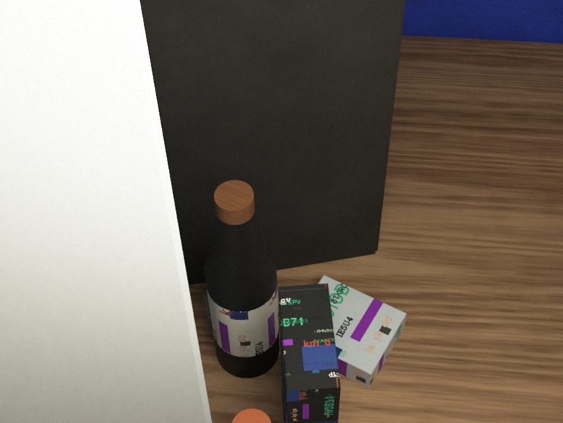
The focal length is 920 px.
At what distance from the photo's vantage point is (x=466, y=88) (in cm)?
108.2

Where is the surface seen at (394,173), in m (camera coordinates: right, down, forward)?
(0.124, -0.041, 1.002)

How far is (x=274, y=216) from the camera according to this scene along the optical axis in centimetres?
85.5

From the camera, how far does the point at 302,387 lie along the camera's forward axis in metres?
0.641

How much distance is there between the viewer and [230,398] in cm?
83.8

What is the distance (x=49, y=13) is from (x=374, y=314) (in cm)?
60.7

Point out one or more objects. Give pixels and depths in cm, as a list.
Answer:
- bottle (242, 286): 73.7 cm

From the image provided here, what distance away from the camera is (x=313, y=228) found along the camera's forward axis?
34.70 inches

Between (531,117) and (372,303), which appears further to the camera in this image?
(531,117)

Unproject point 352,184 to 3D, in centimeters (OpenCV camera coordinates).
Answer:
(6.5, -2.5, 84.1)

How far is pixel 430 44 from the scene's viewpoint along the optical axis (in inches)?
44.52

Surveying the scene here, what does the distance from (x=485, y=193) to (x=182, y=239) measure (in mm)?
339

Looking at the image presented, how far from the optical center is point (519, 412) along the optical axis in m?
0.825

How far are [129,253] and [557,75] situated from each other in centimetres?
81.8

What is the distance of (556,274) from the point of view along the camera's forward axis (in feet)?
3.007

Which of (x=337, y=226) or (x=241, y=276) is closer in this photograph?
(x=241, y=276)

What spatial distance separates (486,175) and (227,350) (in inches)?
14.34

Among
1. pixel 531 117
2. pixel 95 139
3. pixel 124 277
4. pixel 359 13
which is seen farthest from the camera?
pixel 531 117
